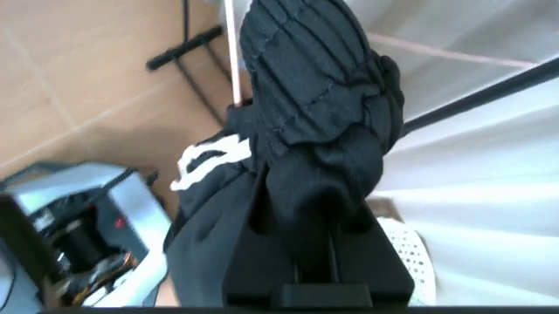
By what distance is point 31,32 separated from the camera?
3.672 ft

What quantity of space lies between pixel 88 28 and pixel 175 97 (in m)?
0.464

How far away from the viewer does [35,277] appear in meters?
0.334

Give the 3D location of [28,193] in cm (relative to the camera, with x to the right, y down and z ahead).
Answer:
(-72.0, 10.4, 80.1)

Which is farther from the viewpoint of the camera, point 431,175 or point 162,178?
point 162,178

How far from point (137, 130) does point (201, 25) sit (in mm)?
597

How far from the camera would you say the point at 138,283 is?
0.866 meters

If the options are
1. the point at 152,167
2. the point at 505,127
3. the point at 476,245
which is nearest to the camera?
the point at 505,127

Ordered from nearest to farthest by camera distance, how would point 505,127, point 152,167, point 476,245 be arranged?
1. point 505,127
2. point 476,245
3. point 152,167

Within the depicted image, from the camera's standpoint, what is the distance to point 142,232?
2.917 feet

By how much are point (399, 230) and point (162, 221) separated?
862 mm

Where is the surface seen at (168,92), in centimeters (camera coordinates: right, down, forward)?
(-48.9, -29.3, 125.8)

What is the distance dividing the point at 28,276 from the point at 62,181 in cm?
63.0

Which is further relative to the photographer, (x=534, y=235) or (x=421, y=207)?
(x=421, y=207)

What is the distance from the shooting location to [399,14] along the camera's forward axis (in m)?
0.659

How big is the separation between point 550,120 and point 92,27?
5.117 feet

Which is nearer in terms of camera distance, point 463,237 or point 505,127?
point 505,127

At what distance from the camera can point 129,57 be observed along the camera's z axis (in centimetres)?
123.6

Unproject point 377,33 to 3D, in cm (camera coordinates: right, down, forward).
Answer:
(26.8, -32.9, 74.1)

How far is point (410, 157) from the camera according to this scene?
89.1 cm

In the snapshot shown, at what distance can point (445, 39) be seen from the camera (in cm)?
60.0

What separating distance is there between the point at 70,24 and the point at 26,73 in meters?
0.275

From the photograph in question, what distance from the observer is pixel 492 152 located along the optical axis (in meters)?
0.617
